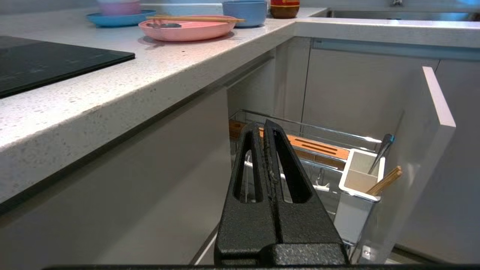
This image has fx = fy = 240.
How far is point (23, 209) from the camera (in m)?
0.219
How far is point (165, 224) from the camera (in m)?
0.411
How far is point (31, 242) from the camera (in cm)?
23.1
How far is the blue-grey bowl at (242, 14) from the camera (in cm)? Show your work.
Real size ≈ 10.8 cm
Edge pixels: (223, 14), (266, 14)
Size in the image = 266 − 223 = 43 px
Depth = focal length × real size ÷ size in the image = 240 × 10.8 ÷ 43 = 60.3 cm
